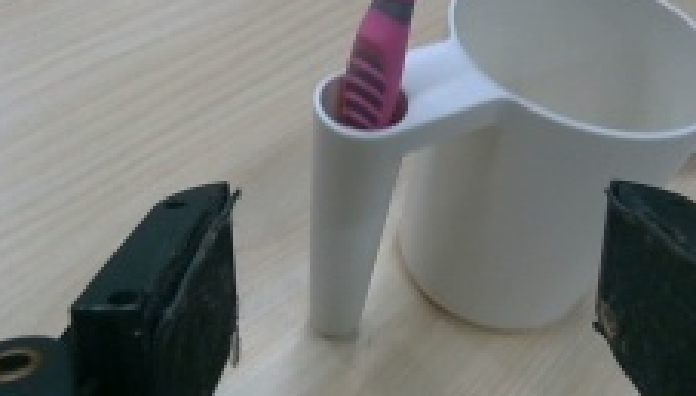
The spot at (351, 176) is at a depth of 0.15m.
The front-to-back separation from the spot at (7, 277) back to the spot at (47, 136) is 0.04m.
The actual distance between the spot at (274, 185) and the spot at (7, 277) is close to 0.10m.
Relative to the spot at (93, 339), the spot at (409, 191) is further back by 0.15m.
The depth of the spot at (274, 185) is 0.26m.
